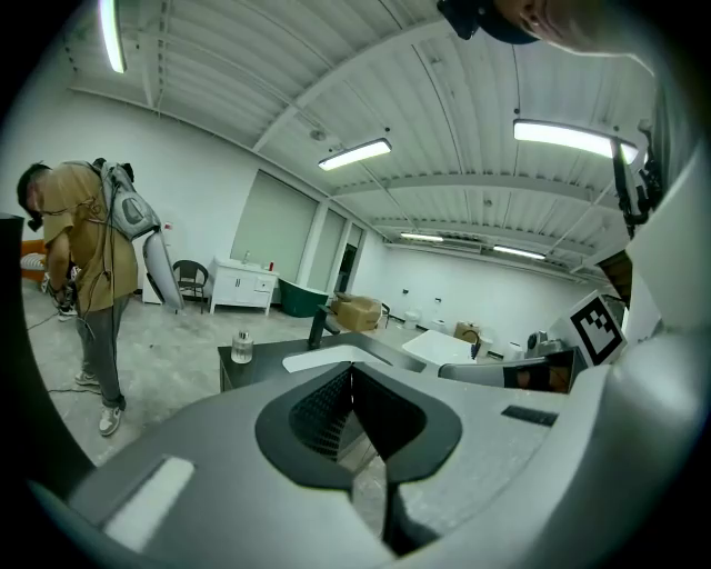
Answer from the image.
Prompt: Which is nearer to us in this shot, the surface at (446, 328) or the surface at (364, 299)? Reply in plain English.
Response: Weighing the surface at (446, 328) against the surface at (364, 299) for camera distance, the nearer is the surface at (364, 299).

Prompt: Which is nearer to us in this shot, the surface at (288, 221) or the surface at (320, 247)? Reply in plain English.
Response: Weighing the surface at (288, 221) against the surface at (320, 247) for camera distance, the nearer is the surface at (288, 221).

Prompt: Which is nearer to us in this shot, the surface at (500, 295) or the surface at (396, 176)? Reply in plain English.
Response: Weighing the surface at (500, 295) against the surface at (396, 176) for camera distance, the nearer is the surface at (396, 176).

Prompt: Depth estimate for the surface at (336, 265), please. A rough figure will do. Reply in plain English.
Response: The z-distance from the camera to the surface at (336, 265) is 4.5 m.

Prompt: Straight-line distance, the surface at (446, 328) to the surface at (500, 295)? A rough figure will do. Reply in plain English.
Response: The actual distance between the surface at (446, 328) and the surface at (500, 295) is close to 1.9 m.

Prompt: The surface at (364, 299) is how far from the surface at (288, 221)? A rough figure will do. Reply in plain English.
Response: Measured point to point, the surface at (288, 221) and the surface at (364, 299) are 2.4 m apart.

